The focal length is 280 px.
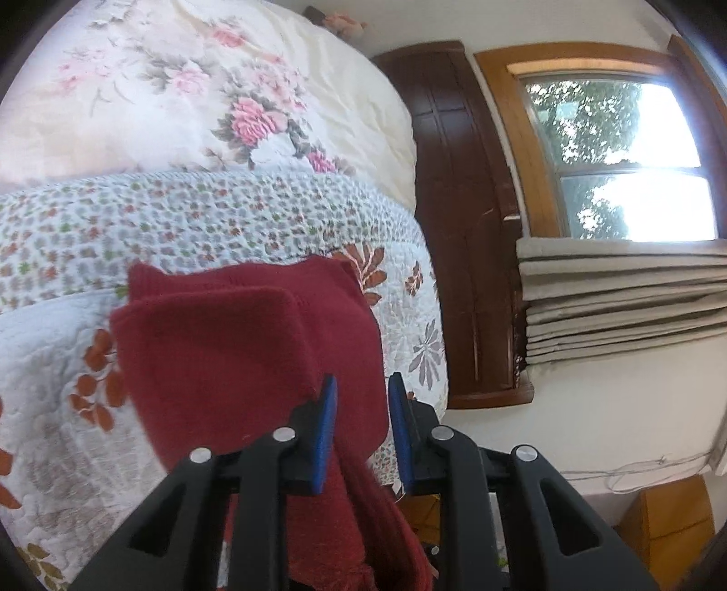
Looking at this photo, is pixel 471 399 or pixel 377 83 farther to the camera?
pixel 471 399

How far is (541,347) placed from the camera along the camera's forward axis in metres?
0.99

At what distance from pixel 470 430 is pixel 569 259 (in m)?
0.97

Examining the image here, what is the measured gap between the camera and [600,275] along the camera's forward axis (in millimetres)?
775

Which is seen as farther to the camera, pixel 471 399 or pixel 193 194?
pixel 471 399

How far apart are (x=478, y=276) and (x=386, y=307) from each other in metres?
0.70

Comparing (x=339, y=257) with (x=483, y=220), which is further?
(x=483, y=220)

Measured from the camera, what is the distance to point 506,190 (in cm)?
100.2

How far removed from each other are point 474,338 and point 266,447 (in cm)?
119.4

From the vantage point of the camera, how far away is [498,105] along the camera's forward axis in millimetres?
936

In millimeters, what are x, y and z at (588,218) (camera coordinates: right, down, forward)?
(1031, -420, 913)

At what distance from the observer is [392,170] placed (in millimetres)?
895

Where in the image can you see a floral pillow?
[205, 91]

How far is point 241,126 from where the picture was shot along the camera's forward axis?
469 mm

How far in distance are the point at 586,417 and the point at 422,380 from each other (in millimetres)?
1043

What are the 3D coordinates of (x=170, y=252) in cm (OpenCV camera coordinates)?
(-22.5, -6.8, 26.4)

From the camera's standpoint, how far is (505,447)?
1.21 metres

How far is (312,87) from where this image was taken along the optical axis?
24.83 inches
